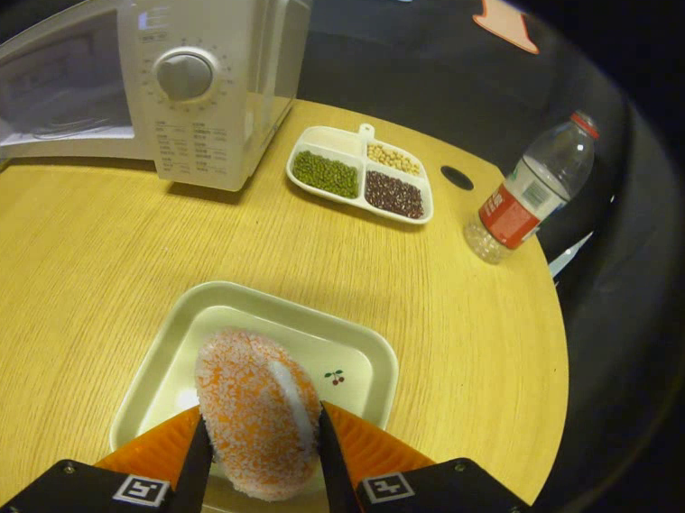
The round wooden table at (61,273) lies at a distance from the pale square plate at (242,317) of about 15.5 cm.
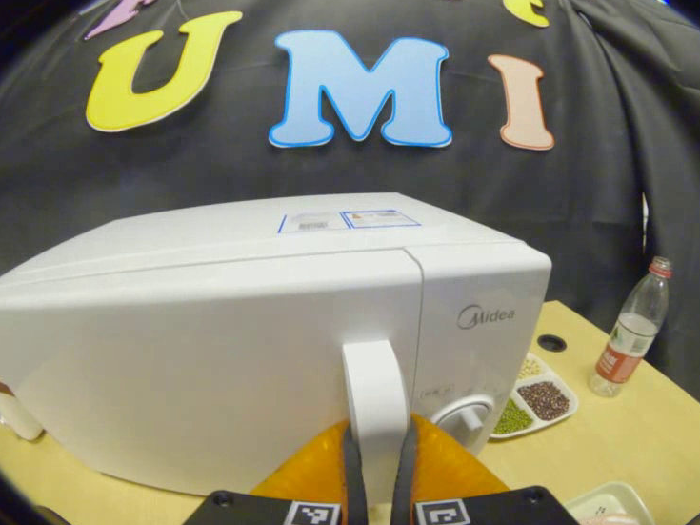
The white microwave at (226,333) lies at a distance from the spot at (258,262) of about 3.8 cm.
